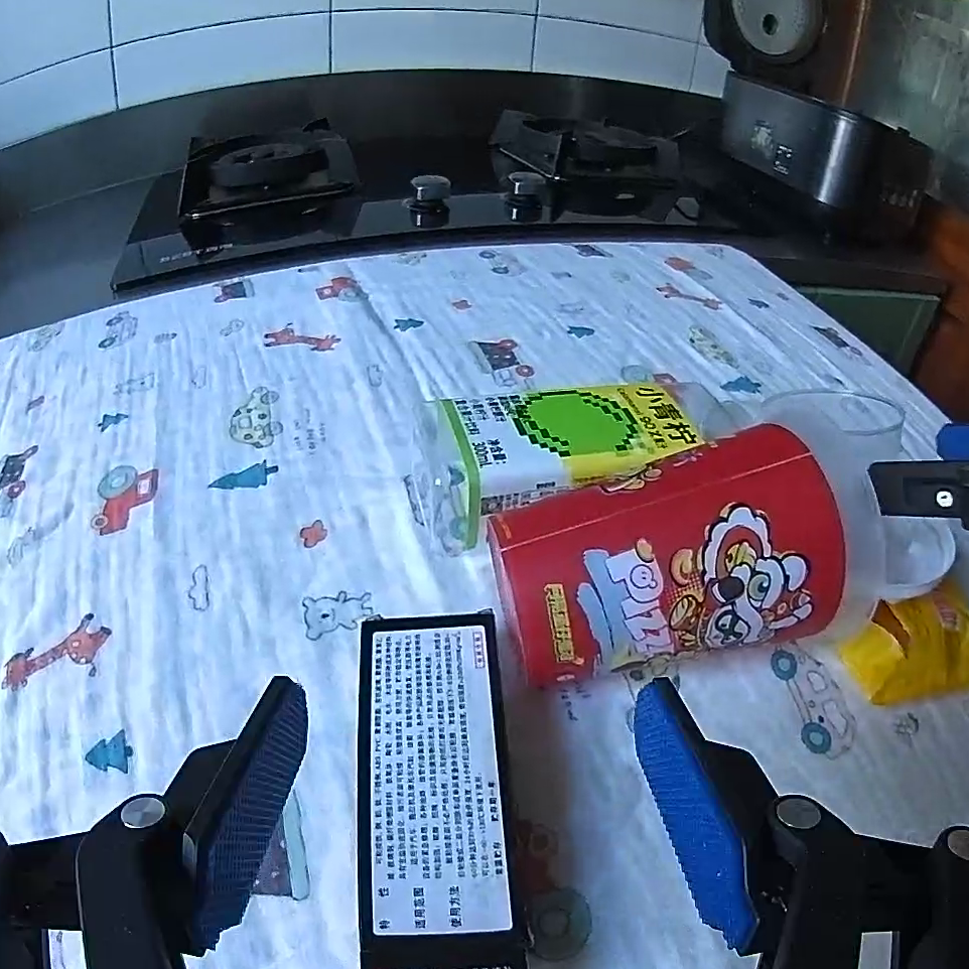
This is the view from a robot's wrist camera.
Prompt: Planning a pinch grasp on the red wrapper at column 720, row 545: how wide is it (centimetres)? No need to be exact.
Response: 6 centimetres

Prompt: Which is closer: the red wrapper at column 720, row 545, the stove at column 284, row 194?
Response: The red wrapper

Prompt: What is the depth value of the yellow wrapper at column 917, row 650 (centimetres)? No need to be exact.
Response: 19 centimetres

